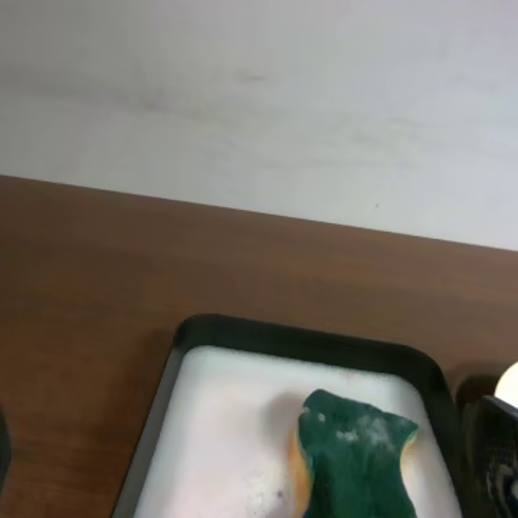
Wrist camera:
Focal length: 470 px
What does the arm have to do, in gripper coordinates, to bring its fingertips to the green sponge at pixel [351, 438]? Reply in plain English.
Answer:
The TCP reaches the green sponge at pixel [351, 438] after a tool-frame translation of 62 mm to the right, 135 mm down and 123 mm forward.
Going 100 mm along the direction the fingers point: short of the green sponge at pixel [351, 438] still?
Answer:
Yes.
